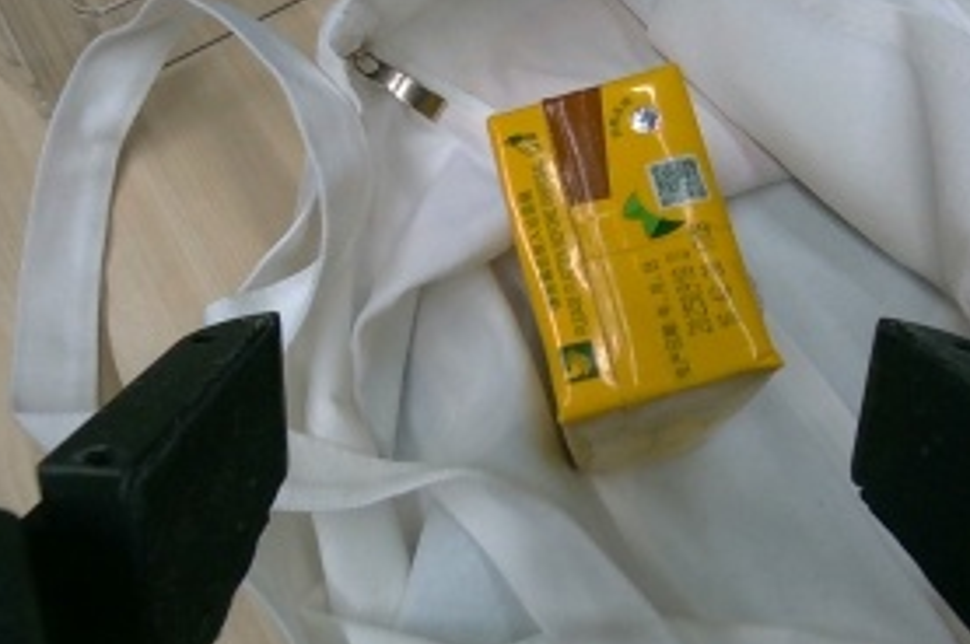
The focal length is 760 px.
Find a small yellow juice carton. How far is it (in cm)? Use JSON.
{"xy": [632, 260], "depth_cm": 13.9}
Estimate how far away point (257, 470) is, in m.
0.087
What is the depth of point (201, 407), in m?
0.074
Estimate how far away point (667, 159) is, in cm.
14.4
